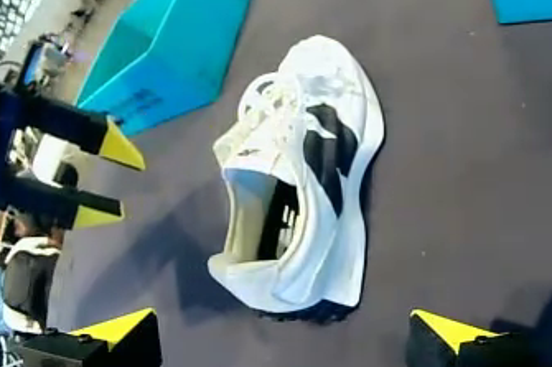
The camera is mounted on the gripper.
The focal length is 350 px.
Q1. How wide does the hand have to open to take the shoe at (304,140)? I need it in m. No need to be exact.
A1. 0.12 m

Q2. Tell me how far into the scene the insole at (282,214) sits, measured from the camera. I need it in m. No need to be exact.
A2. 0.31 m

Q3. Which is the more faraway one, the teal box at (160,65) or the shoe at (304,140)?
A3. the teal box

